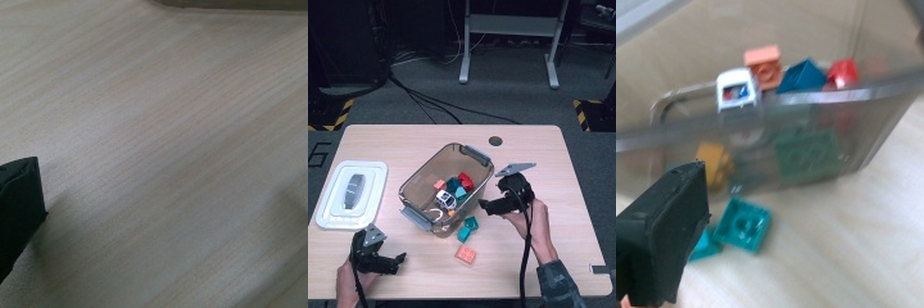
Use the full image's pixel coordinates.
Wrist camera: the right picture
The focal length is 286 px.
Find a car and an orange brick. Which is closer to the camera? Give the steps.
Car: pixel (737, 91), depth ≈ 22.9 cm
Orange brick: pixel (764, 62), depth ≈ 25.8 cm
Comparison: 22.9 < 25.8
Closer: car
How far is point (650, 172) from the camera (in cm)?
15.5
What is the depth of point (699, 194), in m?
0.086
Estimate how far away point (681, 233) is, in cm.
7.5
